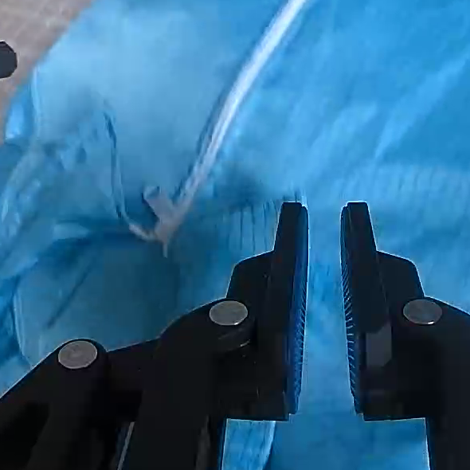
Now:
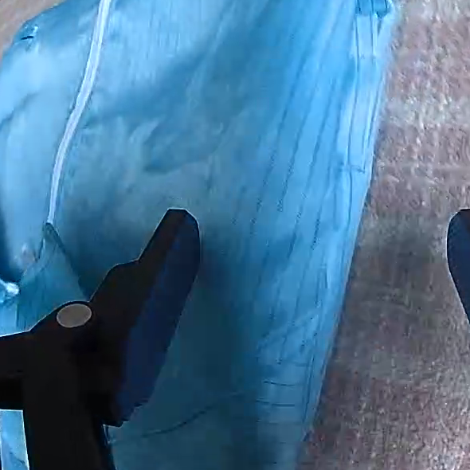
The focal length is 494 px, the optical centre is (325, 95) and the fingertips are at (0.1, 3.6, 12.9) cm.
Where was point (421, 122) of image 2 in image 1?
out of view
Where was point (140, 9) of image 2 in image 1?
[353, 5]
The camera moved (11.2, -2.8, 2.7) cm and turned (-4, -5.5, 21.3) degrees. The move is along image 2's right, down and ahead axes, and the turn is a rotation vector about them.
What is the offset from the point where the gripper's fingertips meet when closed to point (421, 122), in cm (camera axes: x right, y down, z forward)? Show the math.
Same point in image 1: out of view, so can't triangulate
Estimated depth ≈ 16.3 cm
Right of the camera = (x - centre x) * depth / focal length = (421 - 325) * 16.3 / 494 = 3.2 cm
Down from the camera = (y - centre y) * depth / focal length = (122 - 95) * 16.3 / 494 = 0.9 cm
Offset = (right, down, depth) - fingertips = (3.2, 0.9, 16.3) - (0.1, 3.6, 12.9) = (3.1, -2.7, 3.4) cm
Between the fingers? no
